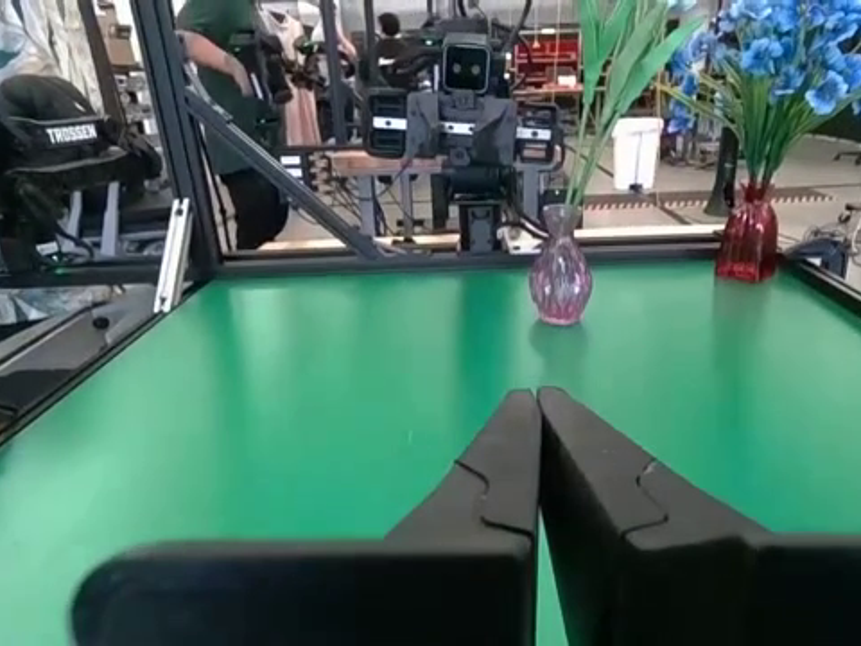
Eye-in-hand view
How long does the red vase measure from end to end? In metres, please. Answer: Somewhere around 0.114 m.
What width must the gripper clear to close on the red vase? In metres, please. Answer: It's about 0.061 m across.
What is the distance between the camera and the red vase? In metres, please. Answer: 0.678 m, roughly.
